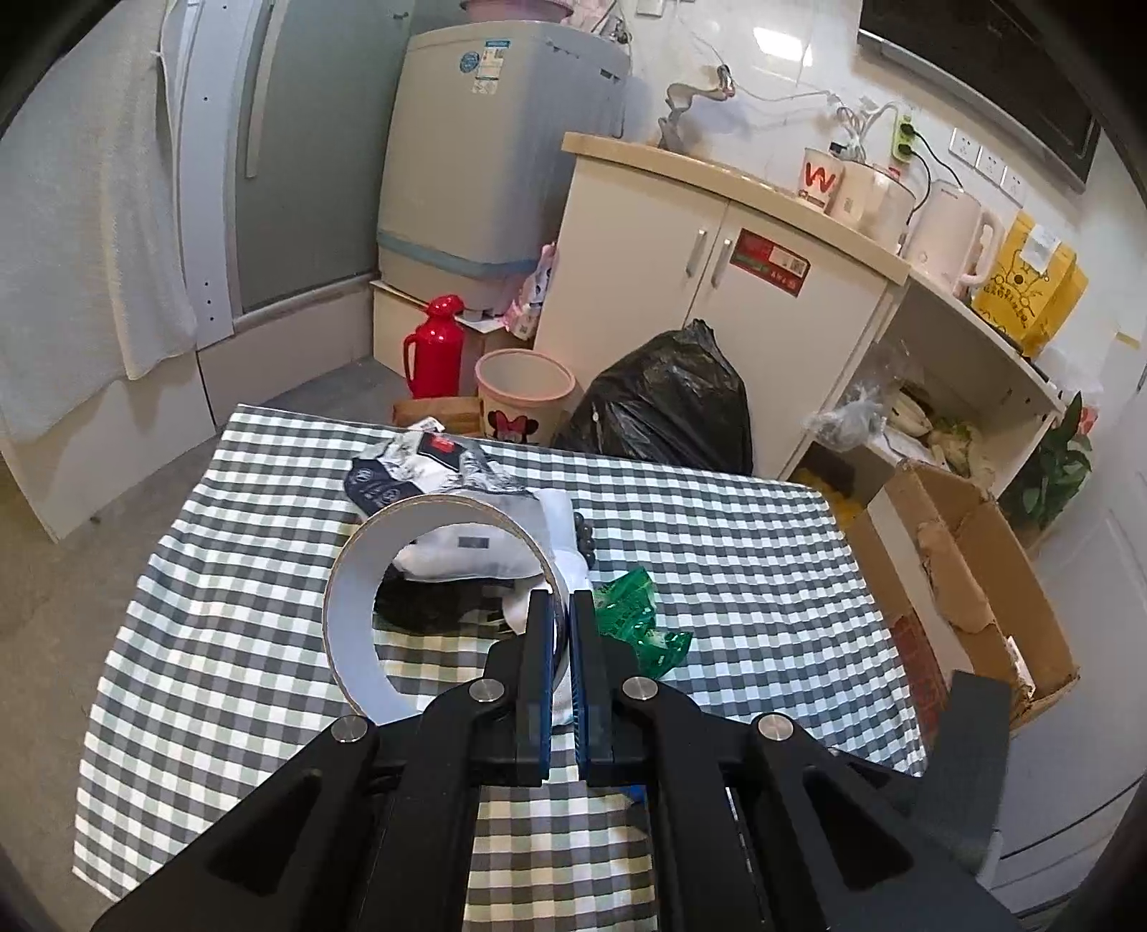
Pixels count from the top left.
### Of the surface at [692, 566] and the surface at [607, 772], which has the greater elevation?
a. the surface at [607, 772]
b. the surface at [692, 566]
a

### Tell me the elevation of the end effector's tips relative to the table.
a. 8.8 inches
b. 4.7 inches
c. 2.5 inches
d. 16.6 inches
b

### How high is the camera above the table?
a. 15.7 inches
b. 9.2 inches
b

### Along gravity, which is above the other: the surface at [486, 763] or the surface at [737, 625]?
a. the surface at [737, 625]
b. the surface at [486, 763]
b

